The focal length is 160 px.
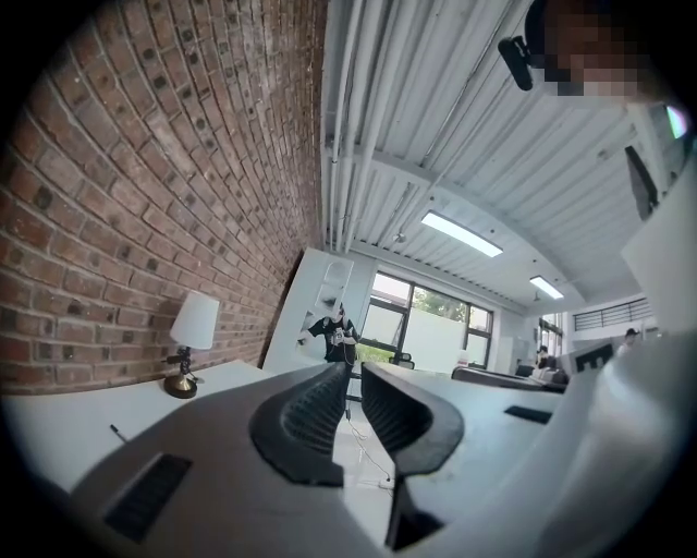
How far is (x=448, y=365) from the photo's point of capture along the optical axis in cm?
305.6

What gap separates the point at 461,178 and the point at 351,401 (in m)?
3.52

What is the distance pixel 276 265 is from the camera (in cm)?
126.1

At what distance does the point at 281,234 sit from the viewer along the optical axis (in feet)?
3.86

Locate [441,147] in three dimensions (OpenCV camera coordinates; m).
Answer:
(0.877, -1.288, 1.201)

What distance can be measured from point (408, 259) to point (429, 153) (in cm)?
214.1

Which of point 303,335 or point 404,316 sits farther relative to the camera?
point 404,316

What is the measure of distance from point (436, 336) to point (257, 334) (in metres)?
3.38

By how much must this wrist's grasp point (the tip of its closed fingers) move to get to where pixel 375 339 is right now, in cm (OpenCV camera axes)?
(47.4, 111.0, 300.0)

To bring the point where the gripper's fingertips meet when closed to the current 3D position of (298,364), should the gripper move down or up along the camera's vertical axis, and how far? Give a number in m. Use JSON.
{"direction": "down", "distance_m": 0.747}

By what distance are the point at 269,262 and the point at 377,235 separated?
219.7 centimetres

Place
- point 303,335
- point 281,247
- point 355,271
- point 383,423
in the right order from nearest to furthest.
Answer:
1. point 383,423
2. point 281,247
3. point 303,335
4. point 355,271

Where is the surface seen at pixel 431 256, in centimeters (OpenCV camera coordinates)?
(155.6, -46.4, 293.9)

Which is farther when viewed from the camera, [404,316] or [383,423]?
[404,316]

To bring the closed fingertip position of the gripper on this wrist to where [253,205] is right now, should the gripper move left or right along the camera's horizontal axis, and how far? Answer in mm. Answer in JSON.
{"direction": "left", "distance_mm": 510}

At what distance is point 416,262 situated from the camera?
323.6 centimetres

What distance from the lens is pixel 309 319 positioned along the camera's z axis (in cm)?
227.9

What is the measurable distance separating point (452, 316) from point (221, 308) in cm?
409.4

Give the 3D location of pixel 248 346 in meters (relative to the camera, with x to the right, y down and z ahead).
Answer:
(-0.811, 0.520, 1.129)

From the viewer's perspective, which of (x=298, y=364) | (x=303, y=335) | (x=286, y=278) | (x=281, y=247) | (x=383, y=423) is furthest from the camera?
(x=303, y=335)

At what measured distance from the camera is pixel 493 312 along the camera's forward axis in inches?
134.56

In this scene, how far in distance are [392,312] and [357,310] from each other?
32.26 inches

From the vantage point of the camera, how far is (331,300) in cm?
164.7

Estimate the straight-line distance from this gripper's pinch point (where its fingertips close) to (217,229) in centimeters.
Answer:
76.0

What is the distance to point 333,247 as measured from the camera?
3.05 metres

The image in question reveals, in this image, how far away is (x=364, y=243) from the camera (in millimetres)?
3203

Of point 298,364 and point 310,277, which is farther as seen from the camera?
point 310,277
